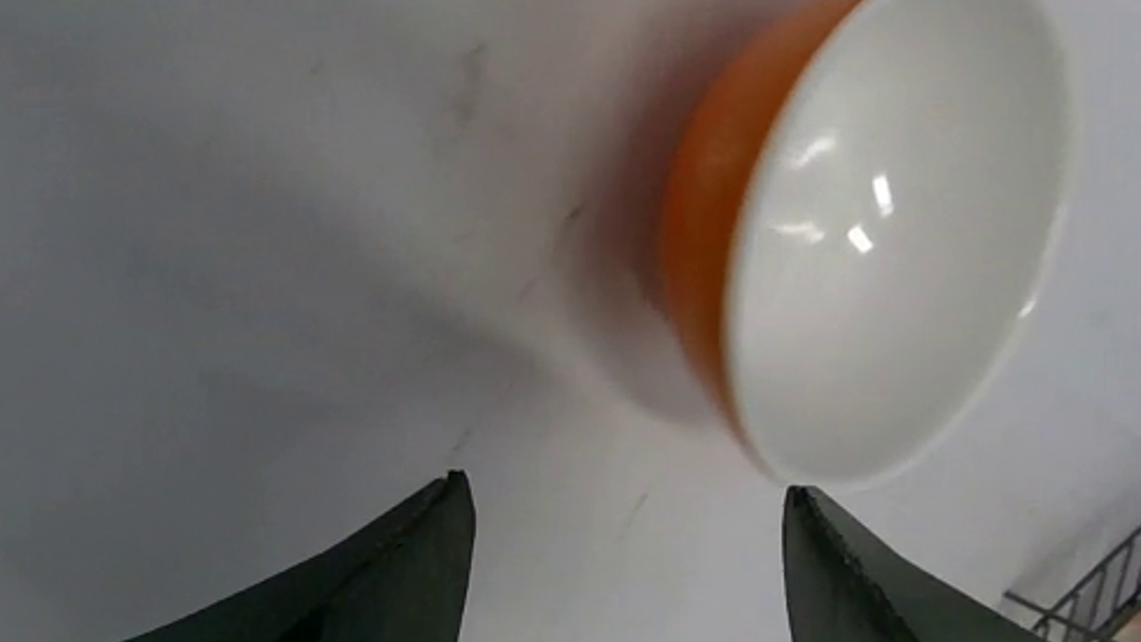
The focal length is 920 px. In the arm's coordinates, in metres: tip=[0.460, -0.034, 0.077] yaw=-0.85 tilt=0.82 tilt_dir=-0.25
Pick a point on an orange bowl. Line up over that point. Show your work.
Orange bowl: at (906, 94)
Spot straight below the gripper: (434, 373)
Gap right in the picture ≈ 0.117 m
Gap up in the picture ≈ 0.049 m
Picture right, in the arm's axes = (cos(yaw), sin(yaw)) = (cos(-0.85), sin(-0.85)) = (0.660, -0.751)
Picture up, in the arm's axes = (-sin(yaw), cos(yaw)) = (0.751, 0.660)
Move = gap right * picture right + gap up * picture up = 0.117 * (0.660, -0.751) + 0.049 * (0.751, 0.660) = (0.114, -0.056) m
Target = tip + move = (0.460, -0.034) + (0.114, -0.056) = (0.574, -0.090) m
Length of the move = sqrt(0.114^2 + (-0.056)^2) = 0.127 m
Already lined up (within 0.02 m)? 0.127 >= 0.02, so no
